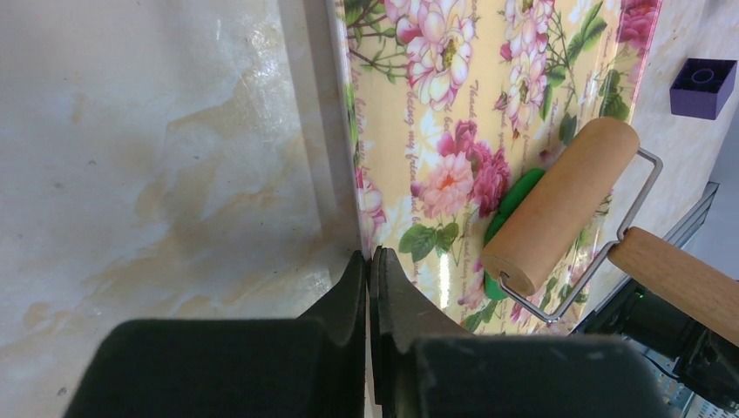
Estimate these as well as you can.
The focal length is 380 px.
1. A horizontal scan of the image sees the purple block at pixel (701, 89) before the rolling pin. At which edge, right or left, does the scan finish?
Left
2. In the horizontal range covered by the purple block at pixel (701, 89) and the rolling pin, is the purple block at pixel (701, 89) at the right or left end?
Right
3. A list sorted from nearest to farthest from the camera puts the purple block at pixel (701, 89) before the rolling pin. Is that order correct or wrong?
Wrong
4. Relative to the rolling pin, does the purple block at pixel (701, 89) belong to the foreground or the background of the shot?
The background
